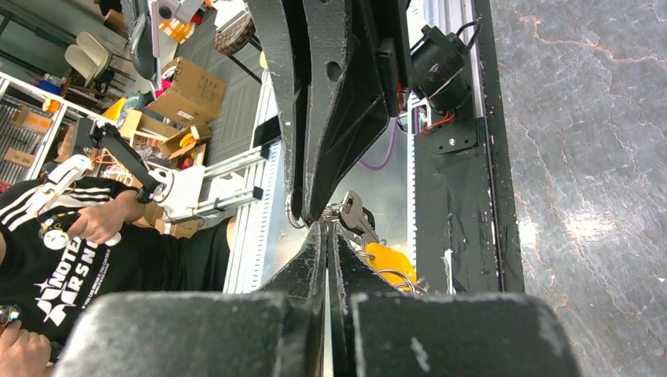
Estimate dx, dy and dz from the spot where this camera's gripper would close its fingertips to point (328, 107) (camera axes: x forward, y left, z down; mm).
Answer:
(14, 0, -57)

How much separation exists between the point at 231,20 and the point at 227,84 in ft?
6.21

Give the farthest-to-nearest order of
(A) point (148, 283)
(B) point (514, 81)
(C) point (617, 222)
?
(A) point (148, 283)
(B) point (514, 81)
(C) point (617, 222)

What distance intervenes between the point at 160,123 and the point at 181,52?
69.78 inches

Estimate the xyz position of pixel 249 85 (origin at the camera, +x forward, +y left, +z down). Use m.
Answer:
(2.782, 0.678, -0.857)

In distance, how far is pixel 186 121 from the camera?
3.06m

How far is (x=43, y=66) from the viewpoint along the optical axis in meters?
4.53

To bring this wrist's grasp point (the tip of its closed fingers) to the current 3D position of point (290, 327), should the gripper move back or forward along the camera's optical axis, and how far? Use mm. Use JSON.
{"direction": "back", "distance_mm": 106}

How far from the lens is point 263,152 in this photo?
0.85m

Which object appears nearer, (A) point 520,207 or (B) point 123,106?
(A) point 520,207

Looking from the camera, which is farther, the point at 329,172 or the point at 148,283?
the point at 148,283

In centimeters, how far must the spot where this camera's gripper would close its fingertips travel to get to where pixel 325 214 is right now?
5.0

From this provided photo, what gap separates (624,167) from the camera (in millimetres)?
391

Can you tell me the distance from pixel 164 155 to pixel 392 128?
280.6cm

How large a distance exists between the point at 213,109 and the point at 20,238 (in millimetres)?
2361

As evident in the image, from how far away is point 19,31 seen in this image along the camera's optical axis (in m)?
4.39

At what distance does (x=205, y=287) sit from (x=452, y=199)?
0.77 meters

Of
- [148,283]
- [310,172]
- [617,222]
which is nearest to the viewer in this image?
[310,172]

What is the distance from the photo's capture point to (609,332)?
35.1cm

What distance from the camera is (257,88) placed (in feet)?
8.77

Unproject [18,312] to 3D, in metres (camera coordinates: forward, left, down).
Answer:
(0.738, 0.688, 0.272)

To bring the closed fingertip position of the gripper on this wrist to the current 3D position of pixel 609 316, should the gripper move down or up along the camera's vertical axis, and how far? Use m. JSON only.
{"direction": "down", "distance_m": 0.117}

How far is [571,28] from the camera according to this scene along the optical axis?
0.48 metres

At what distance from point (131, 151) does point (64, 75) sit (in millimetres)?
5156

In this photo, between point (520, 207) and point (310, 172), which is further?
point (520, 207)

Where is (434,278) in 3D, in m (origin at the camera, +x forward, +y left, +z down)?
(0.483, -0.146, 0.128)

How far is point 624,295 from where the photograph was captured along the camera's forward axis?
1.161 ft
